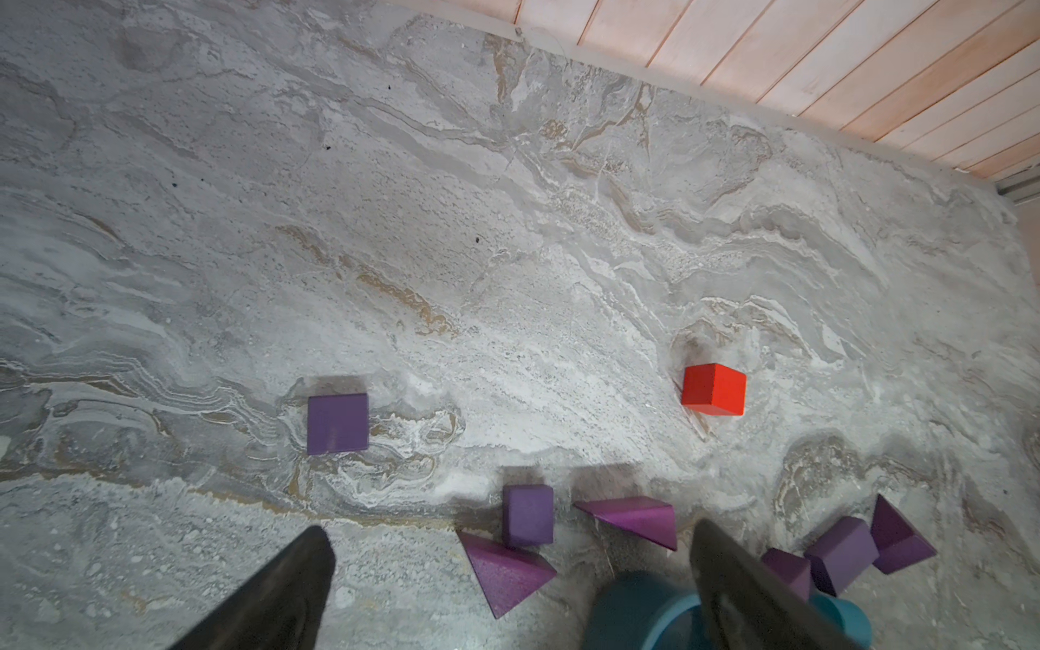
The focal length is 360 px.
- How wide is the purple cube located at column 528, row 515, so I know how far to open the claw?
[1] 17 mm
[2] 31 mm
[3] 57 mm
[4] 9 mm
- 2
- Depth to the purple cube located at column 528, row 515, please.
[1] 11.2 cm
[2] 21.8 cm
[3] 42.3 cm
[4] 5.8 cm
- 2
